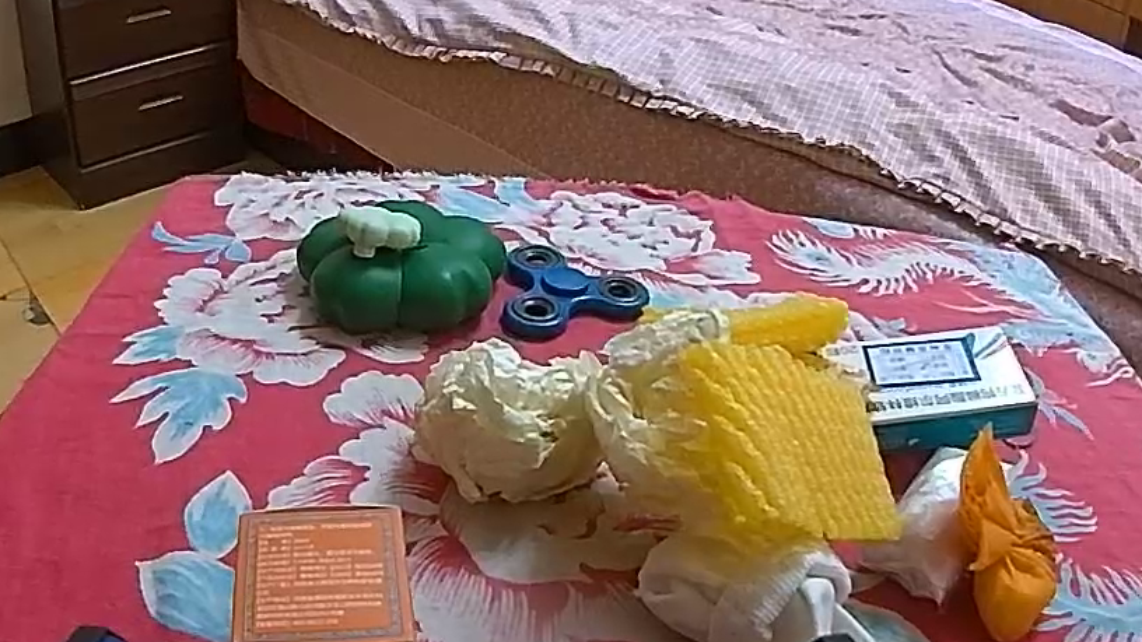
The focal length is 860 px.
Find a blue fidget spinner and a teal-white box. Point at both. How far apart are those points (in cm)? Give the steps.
Blue fidget spinner: pixel (571, 290), depth ≈ 38.8 cm
Teal-white box: pixel (949, 378), depth ≈ 30.5 cm
Gap in the image plane ≈ 15.0 cm
Depth gap = 38.8 − 30.5 = 8.3 cm
Straight-line distance = √(gap in the image plane² + depth gap²) = √(15.0² + 8.3²) = 17.1 cm
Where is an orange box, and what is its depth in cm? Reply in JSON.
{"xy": [326, 623], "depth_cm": 19.8}
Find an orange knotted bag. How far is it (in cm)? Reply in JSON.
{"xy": [1008, 541], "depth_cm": 24.2}
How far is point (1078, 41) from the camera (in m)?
1.60
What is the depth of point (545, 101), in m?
1.12
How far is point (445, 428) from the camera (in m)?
0.27
